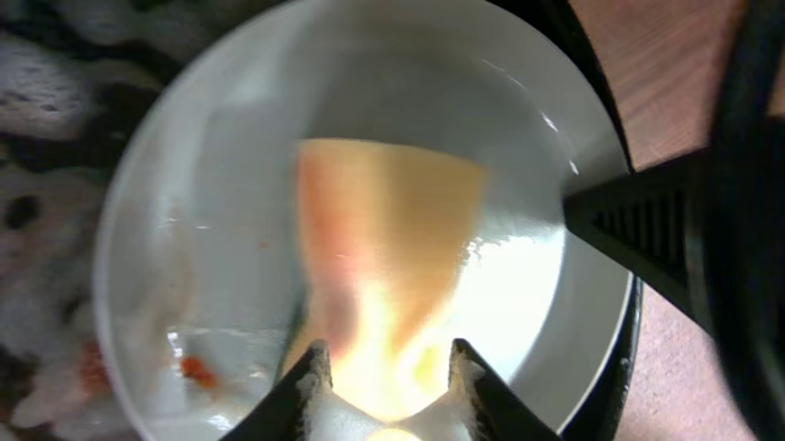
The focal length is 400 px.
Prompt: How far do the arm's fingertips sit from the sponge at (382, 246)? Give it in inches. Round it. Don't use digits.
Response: two inches

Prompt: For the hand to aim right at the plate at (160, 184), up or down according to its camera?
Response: up

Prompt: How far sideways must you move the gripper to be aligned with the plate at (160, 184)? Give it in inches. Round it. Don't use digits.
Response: three inches to the left

